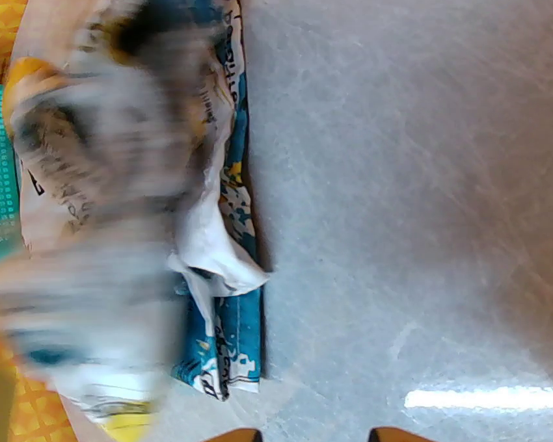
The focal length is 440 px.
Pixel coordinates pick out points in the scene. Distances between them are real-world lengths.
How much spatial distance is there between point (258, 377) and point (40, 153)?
0.425 ft

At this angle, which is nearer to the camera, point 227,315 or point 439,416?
point 439,416

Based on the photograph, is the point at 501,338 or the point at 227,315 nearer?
the point at 501,338

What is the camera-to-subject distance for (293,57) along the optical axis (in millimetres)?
139

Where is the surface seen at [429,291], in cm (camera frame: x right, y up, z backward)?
(4.3, -2.0, -11.6)

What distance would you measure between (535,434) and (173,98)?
0.159 meters

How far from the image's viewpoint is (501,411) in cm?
10.2

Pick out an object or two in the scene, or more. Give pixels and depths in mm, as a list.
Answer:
- printed shirt [228,169]: 157 mm

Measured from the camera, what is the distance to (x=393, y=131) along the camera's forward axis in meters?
0.117

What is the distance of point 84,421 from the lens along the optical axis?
19.88 inches

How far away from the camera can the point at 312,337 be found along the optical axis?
0.152 metres

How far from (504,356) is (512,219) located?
37 mm

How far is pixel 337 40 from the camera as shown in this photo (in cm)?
12.5

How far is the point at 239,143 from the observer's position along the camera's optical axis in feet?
0.516

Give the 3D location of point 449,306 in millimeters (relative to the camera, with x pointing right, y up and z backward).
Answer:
(47, -24, -111)

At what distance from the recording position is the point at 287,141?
0.147 meters

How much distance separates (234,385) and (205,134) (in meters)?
0.111
